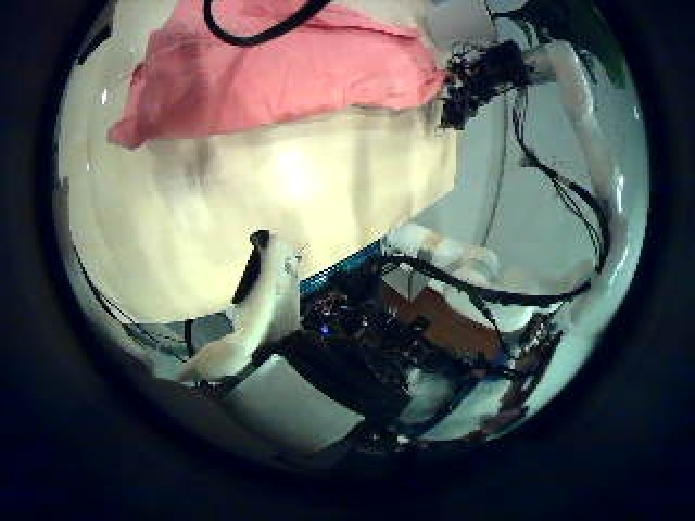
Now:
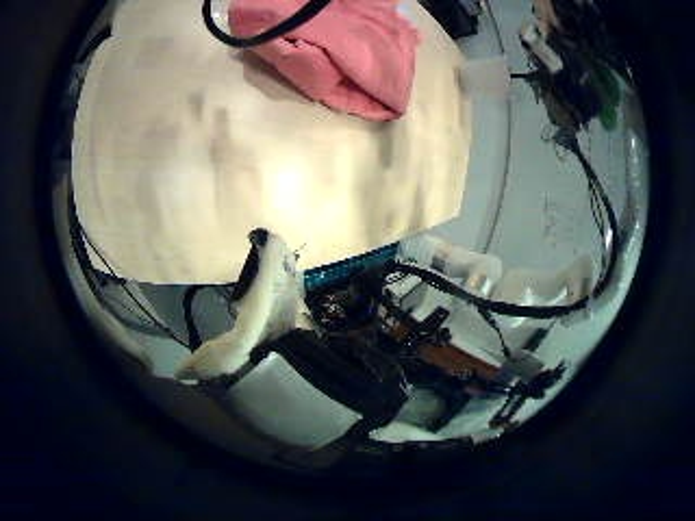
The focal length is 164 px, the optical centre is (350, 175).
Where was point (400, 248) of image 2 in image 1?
[389, 241]
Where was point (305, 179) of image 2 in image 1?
[232, 222]
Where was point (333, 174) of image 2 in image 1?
[262, 207]
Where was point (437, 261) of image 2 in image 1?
[427, 255]
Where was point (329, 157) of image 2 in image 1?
[249, 192]
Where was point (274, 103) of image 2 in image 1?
[172, 161]
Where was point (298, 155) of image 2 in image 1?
[215, 202]
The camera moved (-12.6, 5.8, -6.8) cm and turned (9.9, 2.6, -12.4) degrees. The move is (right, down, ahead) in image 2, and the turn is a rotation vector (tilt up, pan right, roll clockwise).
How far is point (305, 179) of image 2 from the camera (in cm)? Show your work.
Same point in image 1: (232, 222)
Lens distortion: too large to triangulate
Depth ≈ 25.3 cm
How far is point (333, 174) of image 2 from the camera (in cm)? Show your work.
Same point in image 1: (262, 207)
Lens distortion: too large to triangulate
Depth ≈ 28.1 cm
